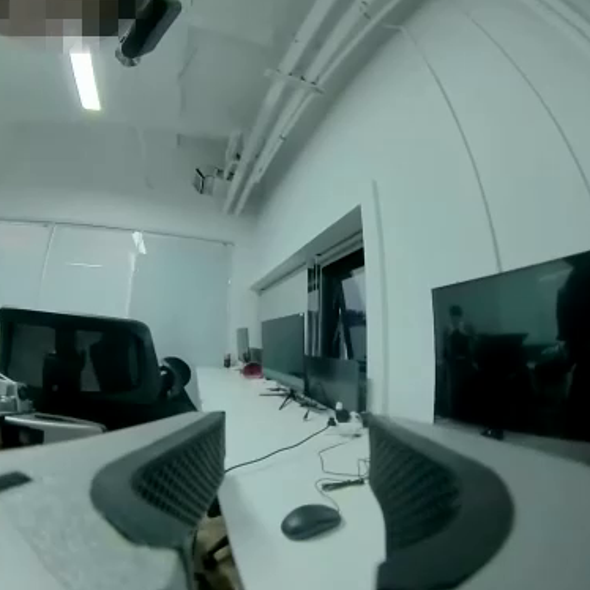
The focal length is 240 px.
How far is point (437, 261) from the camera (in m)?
0.764
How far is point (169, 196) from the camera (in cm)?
266.5
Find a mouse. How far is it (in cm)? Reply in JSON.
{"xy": [309, 519], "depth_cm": 32.5}
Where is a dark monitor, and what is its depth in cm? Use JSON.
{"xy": [284, 332], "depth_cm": 123.5}
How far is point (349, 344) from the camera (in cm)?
155.0
